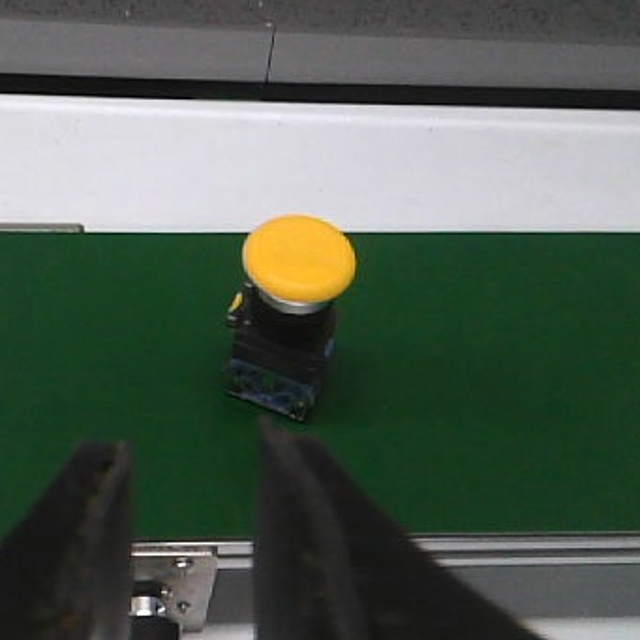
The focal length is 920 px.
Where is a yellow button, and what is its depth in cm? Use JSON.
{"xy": [297, 259], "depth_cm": 31.1}
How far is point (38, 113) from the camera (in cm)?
57.6
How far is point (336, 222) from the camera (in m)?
0.527
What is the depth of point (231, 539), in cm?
31.9
